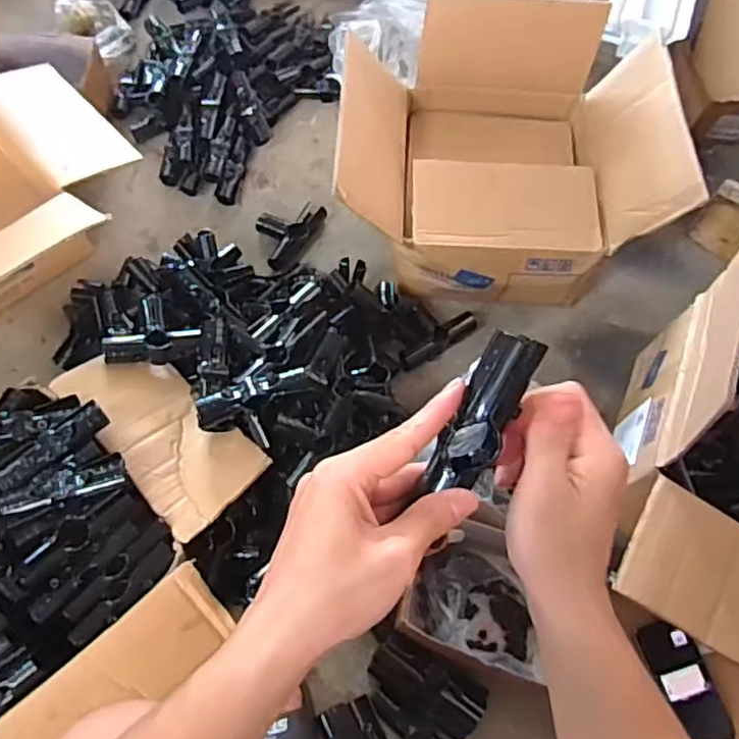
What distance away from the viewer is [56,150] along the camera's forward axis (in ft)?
2.98

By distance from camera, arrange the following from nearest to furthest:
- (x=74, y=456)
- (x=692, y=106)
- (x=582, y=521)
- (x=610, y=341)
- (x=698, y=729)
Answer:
1. (x=582, y=521)
2. (x=74, y=456)
3. (x=698, y=729)
4. (x=610, y=341)
5. (x=692, y=106)

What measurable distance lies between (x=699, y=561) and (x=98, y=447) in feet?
2.10

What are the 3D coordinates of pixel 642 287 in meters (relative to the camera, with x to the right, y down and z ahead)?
(0.421, -0.124, 1.049)

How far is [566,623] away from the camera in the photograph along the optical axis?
1.187ft

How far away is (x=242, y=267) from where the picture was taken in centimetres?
95.6

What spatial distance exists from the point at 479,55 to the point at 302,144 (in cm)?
32.5

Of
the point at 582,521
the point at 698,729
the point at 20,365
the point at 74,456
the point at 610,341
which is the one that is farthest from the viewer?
the point at 610,341

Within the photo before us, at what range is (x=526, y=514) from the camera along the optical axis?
1.167ft

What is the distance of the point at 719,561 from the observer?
2.146 ft

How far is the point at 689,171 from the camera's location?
0.87 m

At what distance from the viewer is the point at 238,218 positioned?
3.490ft

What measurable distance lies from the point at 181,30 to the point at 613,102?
2.570 feet

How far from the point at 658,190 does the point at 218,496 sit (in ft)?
2.30

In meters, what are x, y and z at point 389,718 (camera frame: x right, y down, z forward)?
(0.021, 0.404, 0.734)

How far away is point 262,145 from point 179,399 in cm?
55.2

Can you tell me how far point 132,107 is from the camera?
1138 mm

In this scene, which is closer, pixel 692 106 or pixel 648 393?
pixel 648 393

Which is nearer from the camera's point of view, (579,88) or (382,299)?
(382,299)

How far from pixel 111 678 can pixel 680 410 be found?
2.169 ft

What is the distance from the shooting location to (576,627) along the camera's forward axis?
361 mm

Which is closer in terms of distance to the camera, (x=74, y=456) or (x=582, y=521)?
(x=582, y=521)

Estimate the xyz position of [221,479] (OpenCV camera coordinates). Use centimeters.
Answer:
(-17.2, 12.8, 73.3)
